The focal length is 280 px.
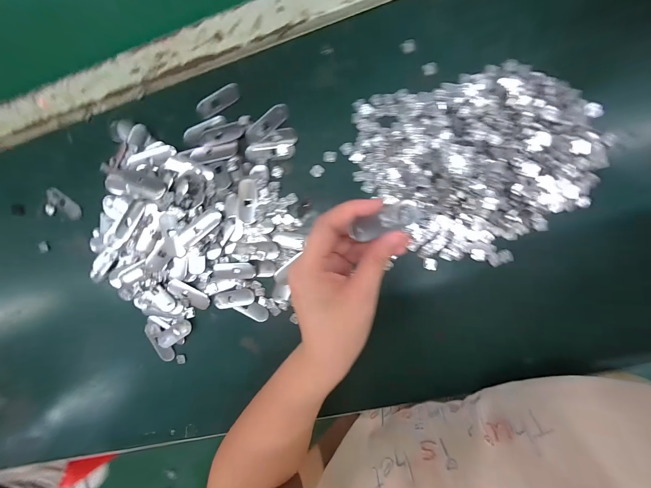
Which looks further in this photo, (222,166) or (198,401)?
(198,401)

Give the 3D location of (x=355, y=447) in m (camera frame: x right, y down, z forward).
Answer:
(0.029, 0.202, 0.275)

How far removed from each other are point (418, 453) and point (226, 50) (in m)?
0.414

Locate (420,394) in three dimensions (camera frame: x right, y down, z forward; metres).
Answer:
(0.131, 0.208, 0.385)

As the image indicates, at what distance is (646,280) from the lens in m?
0.292

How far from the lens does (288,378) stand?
23.3cm

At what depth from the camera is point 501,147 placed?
253 mm

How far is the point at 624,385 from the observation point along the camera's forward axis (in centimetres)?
20.0

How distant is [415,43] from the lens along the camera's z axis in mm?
268

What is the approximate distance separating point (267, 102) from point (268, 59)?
0.134 feet

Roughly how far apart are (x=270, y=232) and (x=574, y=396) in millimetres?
290

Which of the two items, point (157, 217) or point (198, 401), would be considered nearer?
point (157, 217)

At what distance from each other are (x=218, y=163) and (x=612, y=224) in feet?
1.472

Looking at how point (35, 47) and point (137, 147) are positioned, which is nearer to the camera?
point (137, 147)

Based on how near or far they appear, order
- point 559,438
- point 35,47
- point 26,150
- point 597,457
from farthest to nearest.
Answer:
point 35,47
point 26,150
point 559,438
point 597,457

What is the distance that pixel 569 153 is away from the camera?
0.813 feet

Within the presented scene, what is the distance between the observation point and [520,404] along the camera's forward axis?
0.226 meters

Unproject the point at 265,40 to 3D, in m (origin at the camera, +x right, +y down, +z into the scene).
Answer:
(-0.060, -0.205, 0.280)

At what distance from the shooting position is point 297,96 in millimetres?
281

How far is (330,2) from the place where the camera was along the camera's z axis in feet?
0.881

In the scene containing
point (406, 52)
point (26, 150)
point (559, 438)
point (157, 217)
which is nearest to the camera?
point (559, 438)

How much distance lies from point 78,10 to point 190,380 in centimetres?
85.6

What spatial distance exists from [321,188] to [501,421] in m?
0.257
